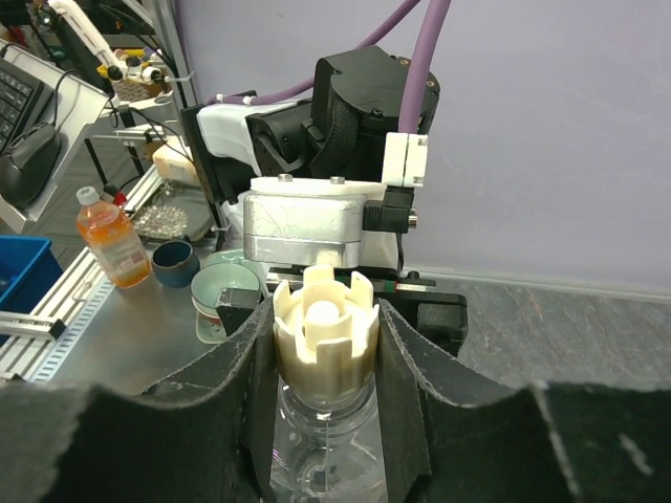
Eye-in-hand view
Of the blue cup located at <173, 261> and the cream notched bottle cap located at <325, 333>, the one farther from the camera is the blue cup.
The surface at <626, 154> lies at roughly 25.2 inches from the camera.
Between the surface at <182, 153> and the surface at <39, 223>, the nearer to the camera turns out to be the surface at <182, 153>.
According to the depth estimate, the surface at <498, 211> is 29.6 inches from the camera.
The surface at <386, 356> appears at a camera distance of 4.3 inches.
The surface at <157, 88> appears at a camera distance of 45.7 inches.
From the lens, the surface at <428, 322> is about 6.8 inches away.
